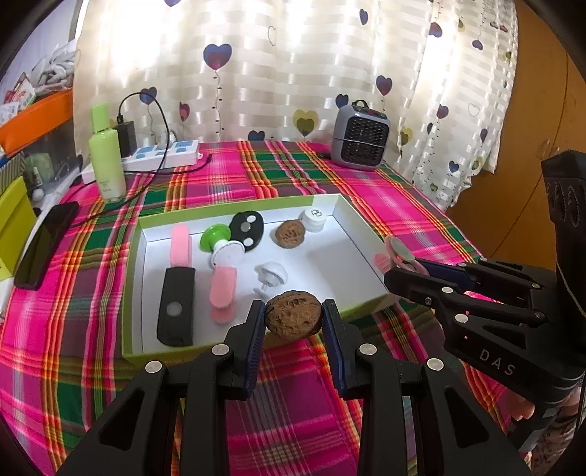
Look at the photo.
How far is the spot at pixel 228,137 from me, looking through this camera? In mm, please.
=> 476mm.
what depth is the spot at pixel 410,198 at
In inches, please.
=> 15.7in.
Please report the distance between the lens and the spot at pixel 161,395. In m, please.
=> 0.052m.
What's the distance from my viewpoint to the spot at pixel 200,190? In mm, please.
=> 297mm.
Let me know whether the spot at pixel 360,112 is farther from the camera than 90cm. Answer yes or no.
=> No.
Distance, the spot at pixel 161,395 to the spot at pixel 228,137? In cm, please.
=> 53.8cm.
